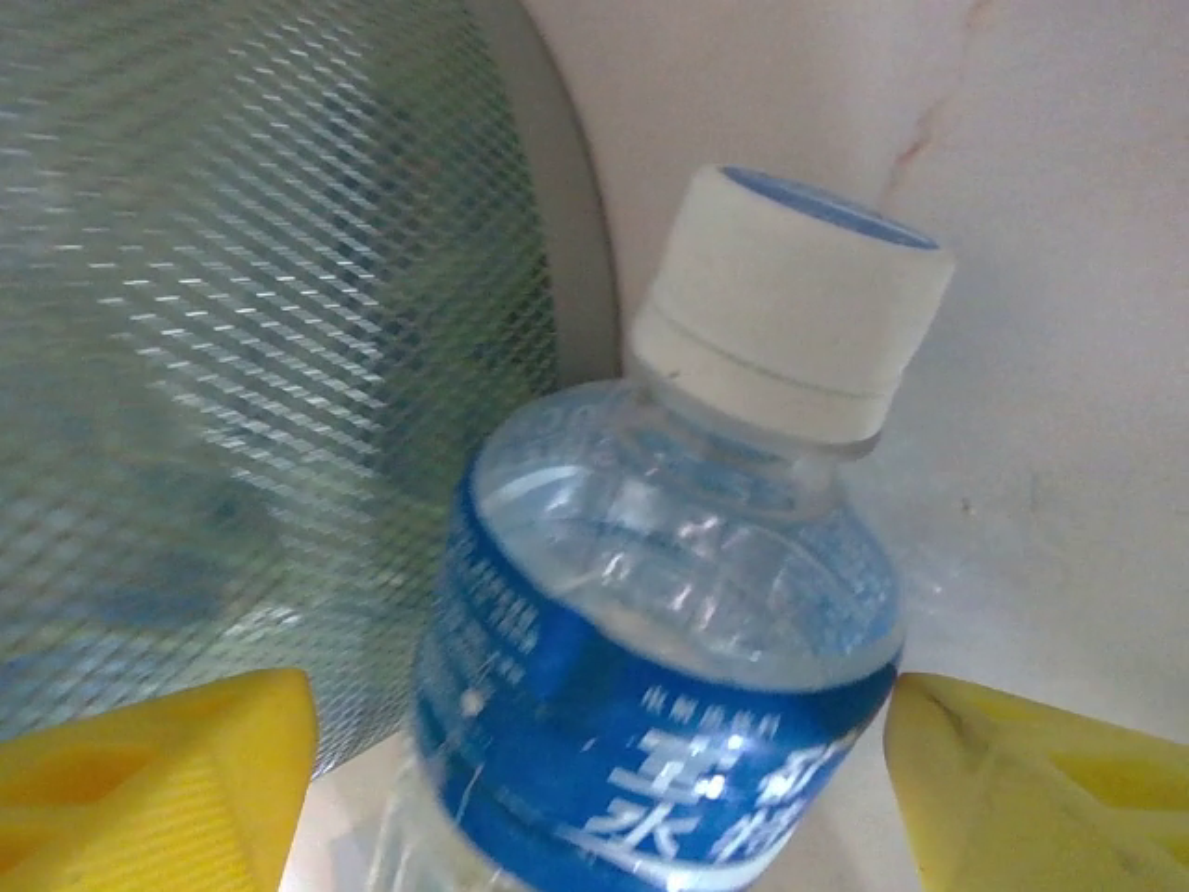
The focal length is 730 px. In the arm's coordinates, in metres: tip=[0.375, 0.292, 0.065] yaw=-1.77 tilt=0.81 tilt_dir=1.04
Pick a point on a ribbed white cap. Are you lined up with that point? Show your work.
Ribbed white cap: pixel (786, 314)
Going straight down, the gripper lands at: (601, 707)
Gap right in the picture ~ 0.021 m
Gap up in the picture ~ 0.050 m
Picture right, in the arm's axes = (cos(yaw), sin(yaw)) = (cos(-1.77), sin(-1.77)) = (-0.198, -0.980)
Picture up, in the arm's axes = (-sin(yaw), cos(yaw)) = (0.980, -0.198)
Move = gap right * picture right + gap up * picture up = 0.021 * (-0.198, -0.980) + 0.050 * (0.980, -0.198) = (0.045, -0.030) m
Goal = tip + move = (0.375, 0.292) + (0.045, -0.030) = (0.420, 0.262) m
Distance to move = sqrt(0.045**2 + (-0.030)**2) = 0.054 m
Lined up (within 0.02 m)? 0.054 >= 0.02, so no
